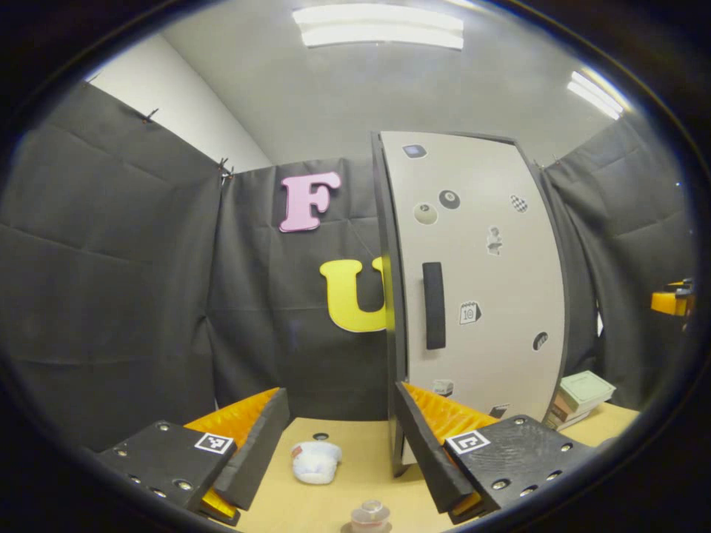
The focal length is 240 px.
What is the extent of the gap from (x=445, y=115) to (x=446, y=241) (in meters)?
2.829

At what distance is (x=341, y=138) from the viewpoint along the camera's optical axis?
8.974 ft

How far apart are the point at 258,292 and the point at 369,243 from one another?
567mm

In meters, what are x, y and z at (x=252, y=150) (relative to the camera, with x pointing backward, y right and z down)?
(-2.502, -1.289, -1.707)

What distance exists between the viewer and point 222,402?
0.838 metres

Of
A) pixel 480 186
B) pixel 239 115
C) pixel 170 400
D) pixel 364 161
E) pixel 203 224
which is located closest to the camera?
pixel 480 186

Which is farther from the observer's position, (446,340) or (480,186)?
(480,186)

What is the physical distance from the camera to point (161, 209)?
75.9 centimetres

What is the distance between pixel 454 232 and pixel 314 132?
2943 millimetres

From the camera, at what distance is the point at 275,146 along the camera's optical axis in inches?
109.31

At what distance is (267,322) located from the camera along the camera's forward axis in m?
0.959

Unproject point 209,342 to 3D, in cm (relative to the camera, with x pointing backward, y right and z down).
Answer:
(-92.7, -69.3, 41.6)

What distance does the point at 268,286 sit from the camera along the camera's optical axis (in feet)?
3.333

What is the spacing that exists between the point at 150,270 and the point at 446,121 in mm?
3269

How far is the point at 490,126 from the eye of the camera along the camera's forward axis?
7.088ft

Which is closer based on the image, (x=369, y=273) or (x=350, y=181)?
(x=369, y=273)

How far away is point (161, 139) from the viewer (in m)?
0.703
